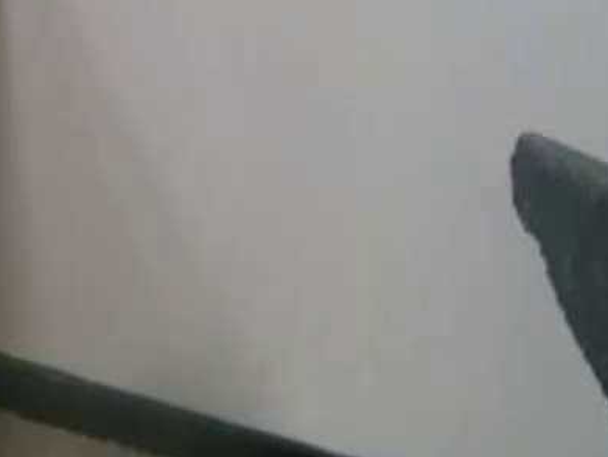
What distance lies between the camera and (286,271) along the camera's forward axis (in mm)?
796

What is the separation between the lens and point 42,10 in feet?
2.199

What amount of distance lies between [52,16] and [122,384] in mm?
320

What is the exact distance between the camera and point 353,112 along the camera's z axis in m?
0.745

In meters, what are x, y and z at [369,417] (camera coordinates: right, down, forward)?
(0.064, 0.152, 0.870)

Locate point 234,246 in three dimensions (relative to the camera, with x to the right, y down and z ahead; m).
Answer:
(-0.074, 0.013, 0.780)

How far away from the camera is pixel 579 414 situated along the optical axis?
0.894 m

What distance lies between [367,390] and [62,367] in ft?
1.085

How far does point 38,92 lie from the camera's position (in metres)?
0.698

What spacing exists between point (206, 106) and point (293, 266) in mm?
158

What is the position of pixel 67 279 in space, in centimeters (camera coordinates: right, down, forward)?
(-24.9, 4.1, 77.3)

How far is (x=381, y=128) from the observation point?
2.474 feet

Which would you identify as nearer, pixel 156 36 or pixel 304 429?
pixel 156 36

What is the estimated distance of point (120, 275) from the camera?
0.778m

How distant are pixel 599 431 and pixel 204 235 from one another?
45.3 centimetres

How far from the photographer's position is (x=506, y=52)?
0.744m

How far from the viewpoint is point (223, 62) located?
0.711m

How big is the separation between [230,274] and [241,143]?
0.110m

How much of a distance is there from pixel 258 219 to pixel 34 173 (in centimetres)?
22.9
